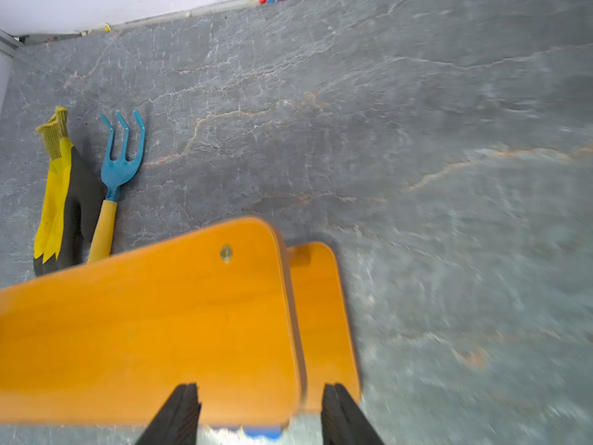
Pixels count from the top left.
Moving forward 30 inches along where it's aimed, does the hand stay short of the blue hand rake at (119, 162)? Reply YES or NO.
NO
The blue hand rake at (119, 162) sideways from the fingers: how far? Say it as you would aloud.
left by eight inches
